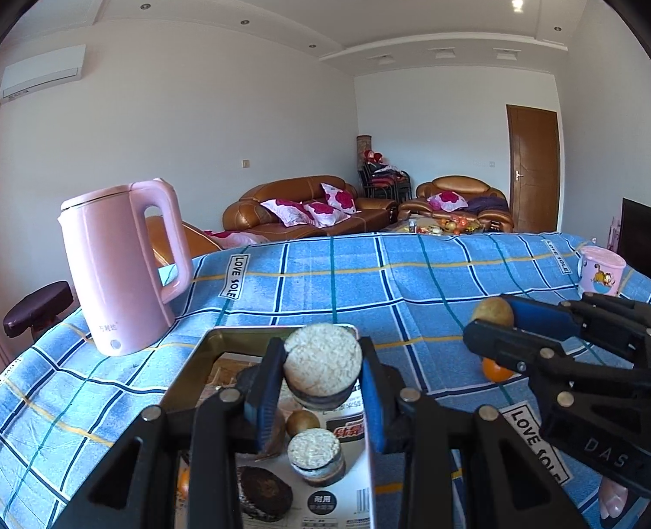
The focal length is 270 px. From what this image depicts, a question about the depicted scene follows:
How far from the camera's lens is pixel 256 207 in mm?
2383

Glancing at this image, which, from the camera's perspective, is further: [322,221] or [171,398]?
[322,221]

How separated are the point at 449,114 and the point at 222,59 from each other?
130.60 inches

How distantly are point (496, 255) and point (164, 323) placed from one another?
1.811 feet

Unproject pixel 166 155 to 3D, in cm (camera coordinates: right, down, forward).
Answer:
(-138.2, -98.0, 187.6)

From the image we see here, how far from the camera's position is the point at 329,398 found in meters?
0.094

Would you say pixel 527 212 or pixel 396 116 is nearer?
pixel 527 212

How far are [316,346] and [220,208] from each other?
8.598ft

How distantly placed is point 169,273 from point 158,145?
206.3 cm

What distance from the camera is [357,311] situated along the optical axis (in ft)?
1.111

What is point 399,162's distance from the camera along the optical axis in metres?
4.054

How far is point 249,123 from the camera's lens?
2.536 metres

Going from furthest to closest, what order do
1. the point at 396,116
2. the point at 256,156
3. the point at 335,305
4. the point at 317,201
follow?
the point at 396,116 > the point at 317,201 > the point at 256,156 > the point at 335,305

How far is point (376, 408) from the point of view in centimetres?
7.4

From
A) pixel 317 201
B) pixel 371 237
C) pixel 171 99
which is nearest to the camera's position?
pixel 371 237

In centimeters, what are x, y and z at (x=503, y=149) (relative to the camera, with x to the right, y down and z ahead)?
(271.3, -178.5, 310.0)

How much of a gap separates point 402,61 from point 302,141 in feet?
7.347

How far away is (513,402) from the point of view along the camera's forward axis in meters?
0.167

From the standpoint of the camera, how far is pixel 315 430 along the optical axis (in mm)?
146

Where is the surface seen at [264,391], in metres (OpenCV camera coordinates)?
(-0.020, 0.042, 0.079)

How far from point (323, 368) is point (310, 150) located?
11.956ft

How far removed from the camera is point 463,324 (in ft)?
0.941

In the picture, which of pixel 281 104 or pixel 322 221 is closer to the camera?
pixel 322 221
